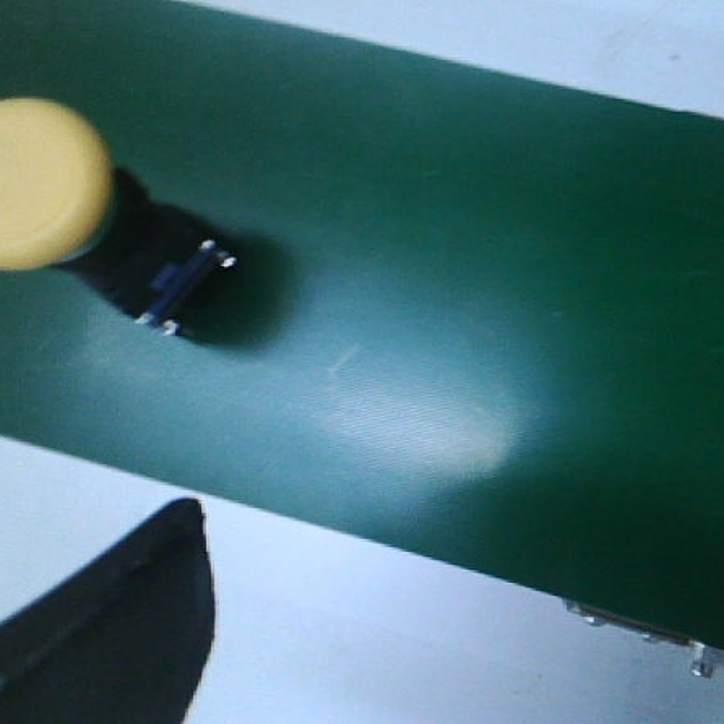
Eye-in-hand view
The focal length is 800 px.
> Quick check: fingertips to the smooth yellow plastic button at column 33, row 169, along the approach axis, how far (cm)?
I'd say 5.9 cm.
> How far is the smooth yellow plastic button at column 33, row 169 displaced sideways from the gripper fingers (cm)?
Looks like 8.7 cm to the left.
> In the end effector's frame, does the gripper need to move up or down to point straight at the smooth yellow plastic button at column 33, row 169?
The gripper should go up.
